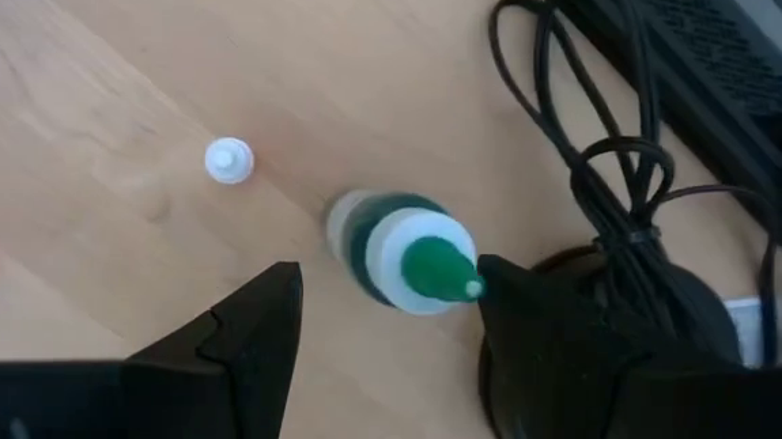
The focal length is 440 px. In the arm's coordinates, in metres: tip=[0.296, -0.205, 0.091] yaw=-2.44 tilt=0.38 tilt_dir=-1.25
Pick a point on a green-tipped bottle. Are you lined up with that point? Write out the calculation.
Green-tipped bottle: at (408, 256)
Spot straight below the gripper: (392, 270)
Gap right in the picture: about 0.003 m
Gap up in the picture: about 0.004 m
Picture right, in the arm's axes = (cos(yaw), sin(yaw)) = (cos(-2.44), sin(-2.44)) = (-0.764, -0.645)
Picture up, in the arm's axes = (-sin(yaw), cos(yaw)) = (0.645, -0.764)
Move = gap right * picture right + gap up * picture up = 0.003 * (-0.764, -0.645) + 0.004 * (0.645, -0.764) = (0.000, -0.005) m
New position = tip + move = (0.296, -0.205) + (0.000, -0.005) = (0.296, -0.210) m
Distance to move = sqrt(0.000^2 + (-0.005)^2) = 0.005 m
Lined up (within 0.02 m)? 0.005 < 0.02, so yes
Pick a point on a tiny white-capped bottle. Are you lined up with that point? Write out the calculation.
Tiny white-capped bottle: at (227, 159)
Spot straight below the gripper: (392, 270)
Gap right in the picture: about -0.046 m
Gap up in the picture: about 0.030 m
Picture right, in the arm's axes = (cos(yaw), sin(yaw)) = (cos(-2.44), sin(-2.44)) = (-0.764, -0.645)
Picture up, in the arm's axes = (-sin(yaw), cos(yaw)) = (0.645, -0.764)
Move = gap right * picture right + gap up * picture up = -0.046 * (-0.764, -0.645) + 0.030 * (0.645, -0.764) = (0.054, 0.007) m
New position = tip + move = (0.296, -0.205) + (0.054, 0.007) = (0.350, -0.198) m
Distance to move = sqrt(0.054^2 + 0.007^2) = 0.054 m
Lined up (within 0.02 m)? 0.054 >= 0.02, so no
